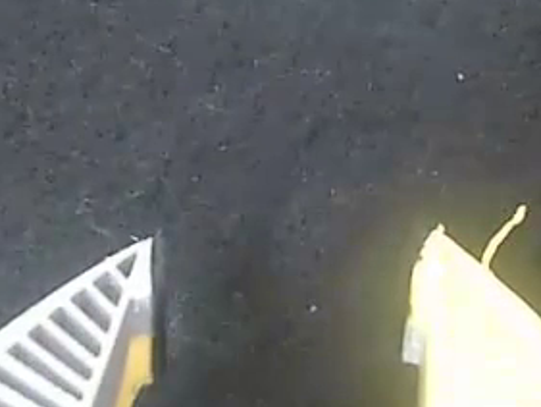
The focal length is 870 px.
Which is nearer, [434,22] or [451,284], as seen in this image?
[451,284]

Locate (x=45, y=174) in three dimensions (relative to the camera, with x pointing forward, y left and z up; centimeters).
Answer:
(14.8, 3.8, 0.5)

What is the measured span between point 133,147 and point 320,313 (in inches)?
1.68

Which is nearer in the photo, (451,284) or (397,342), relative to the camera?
(451,284)

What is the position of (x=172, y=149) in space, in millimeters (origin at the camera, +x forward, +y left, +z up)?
(151, 17, 9)

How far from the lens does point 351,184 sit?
6.06 inches

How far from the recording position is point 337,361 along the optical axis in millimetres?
149

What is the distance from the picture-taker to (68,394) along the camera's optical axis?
0.098 meters

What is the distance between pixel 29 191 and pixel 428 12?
7.9 centimetres

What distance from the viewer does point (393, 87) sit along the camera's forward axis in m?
0.157

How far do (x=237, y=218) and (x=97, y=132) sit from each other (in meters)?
0.029

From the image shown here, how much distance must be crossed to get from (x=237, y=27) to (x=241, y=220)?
35 mm

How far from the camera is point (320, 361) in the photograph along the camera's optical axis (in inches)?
5.86

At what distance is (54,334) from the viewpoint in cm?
10.6

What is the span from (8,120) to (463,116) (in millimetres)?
80

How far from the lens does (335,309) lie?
15.0 centimetres

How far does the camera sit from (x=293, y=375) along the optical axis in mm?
148

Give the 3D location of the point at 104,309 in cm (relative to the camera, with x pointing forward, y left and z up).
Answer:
(11.2, 2.1, -1.3)

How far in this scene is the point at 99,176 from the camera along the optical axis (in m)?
0.149
